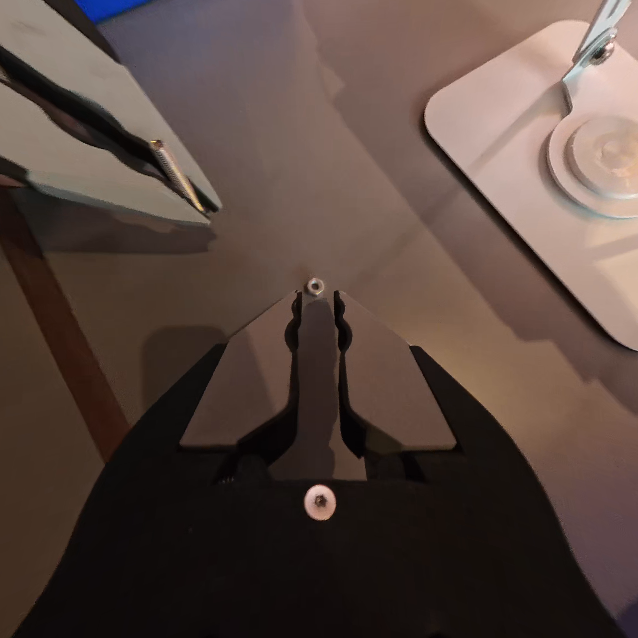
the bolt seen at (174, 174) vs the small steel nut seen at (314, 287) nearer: the bolt
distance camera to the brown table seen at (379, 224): 18.2 cm
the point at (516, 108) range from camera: 19.5 cm
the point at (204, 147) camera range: 19.4 cm
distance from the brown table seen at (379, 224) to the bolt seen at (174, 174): 12.3 cm
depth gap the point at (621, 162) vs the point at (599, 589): 3.6 cm
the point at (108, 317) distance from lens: 16.9 cm
